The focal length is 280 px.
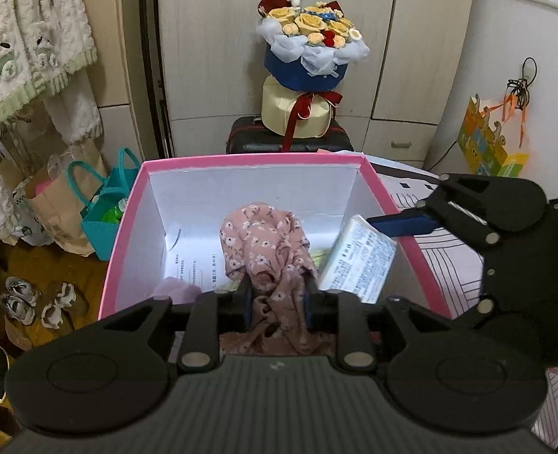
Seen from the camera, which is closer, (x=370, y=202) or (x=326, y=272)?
(x=326, y=272)

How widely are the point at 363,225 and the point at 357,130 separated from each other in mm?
880

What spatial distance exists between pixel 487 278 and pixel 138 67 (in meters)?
1.124

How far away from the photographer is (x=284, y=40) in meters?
0.467

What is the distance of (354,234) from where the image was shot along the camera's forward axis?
18.5cm

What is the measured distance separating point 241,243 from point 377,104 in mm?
936

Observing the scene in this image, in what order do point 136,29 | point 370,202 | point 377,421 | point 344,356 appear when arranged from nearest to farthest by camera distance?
point 377,421 → point 344,356 → point 370,202 → point 136,29

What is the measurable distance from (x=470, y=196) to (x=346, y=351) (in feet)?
0.445

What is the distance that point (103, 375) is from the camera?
1.83 inches

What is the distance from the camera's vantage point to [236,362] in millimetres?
57

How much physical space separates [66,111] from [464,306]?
115.0 cm

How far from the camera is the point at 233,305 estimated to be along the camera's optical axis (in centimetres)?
10.4

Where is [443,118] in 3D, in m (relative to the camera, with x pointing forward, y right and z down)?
(0.958, 0.695, -0.445)

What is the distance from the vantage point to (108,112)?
0.845m

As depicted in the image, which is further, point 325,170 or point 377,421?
point 325,170

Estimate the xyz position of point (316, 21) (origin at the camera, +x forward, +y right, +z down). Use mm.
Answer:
(466, 81, -431)

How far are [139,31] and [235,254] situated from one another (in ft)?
3.387

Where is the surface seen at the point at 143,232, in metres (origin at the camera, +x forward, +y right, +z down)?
(0.209, -0.111, 0.005)

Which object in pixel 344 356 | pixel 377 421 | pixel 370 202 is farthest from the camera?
pixel 370 202

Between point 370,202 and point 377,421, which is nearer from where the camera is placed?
point 377,421

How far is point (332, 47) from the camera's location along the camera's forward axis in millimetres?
493

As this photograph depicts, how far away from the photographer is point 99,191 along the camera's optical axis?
0.810 metres

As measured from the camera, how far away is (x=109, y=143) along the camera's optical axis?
3.094 feet
